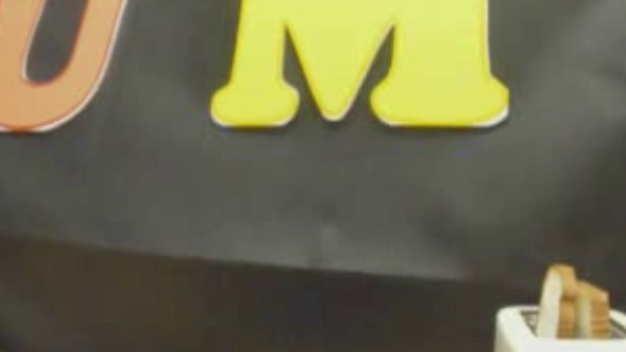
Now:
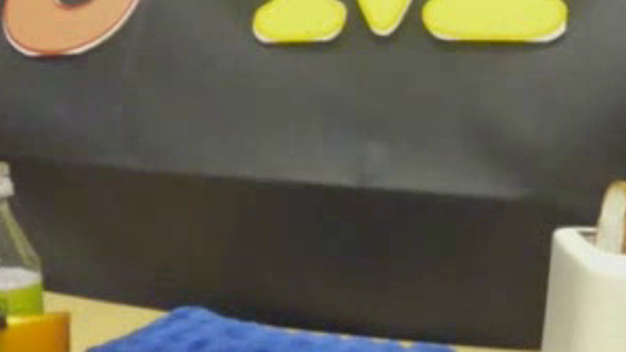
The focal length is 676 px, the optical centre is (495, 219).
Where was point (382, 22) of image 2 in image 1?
[332, 107]
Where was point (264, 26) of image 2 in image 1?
[222, 109]
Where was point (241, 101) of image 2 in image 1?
[201, 182]
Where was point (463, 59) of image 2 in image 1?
[410, 143]
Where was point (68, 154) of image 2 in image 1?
[37, 230]
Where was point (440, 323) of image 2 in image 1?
out of view
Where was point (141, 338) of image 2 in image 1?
out of view
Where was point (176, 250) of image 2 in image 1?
[144, 323]
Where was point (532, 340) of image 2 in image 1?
out of view
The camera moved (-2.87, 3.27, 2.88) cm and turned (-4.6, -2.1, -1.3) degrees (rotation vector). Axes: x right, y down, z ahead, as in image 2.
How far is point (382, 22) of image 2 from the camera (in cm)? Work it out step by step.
In image 1: (332, 107)
Lens distortion: too large to triangulate
Estimated depth: about 66.3 cm
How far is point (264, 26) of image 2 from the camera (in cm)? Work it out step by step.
In image 1: (222, 109)
Lens distortion: too large to triangulate
Estimated depth: about 68.4 cm
